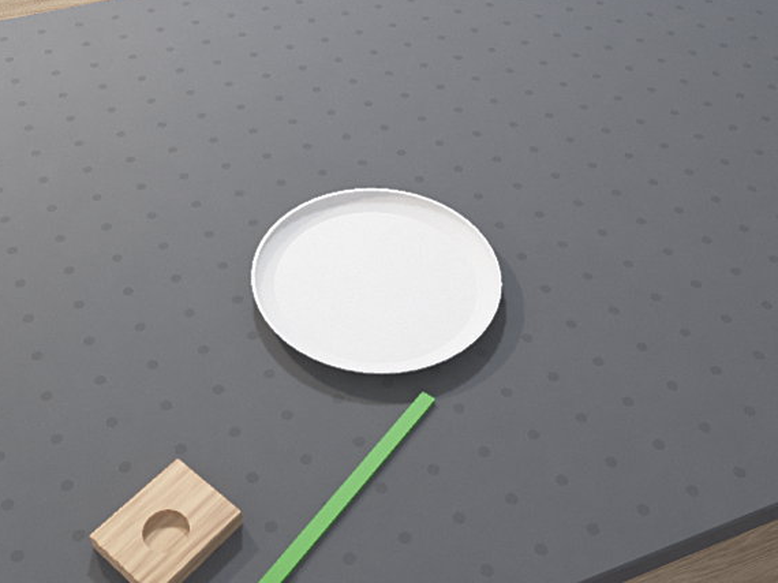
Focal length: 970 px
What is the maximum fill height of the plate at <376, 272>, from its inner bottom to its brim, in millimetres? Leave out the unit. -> 12
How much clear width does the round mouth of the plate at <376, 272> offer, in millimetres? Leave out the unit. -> 200
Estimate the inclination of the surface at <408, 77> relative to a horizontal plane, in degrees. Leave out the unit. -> 0
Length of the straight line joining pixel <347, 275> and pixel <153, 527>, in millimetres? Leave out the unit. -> 269
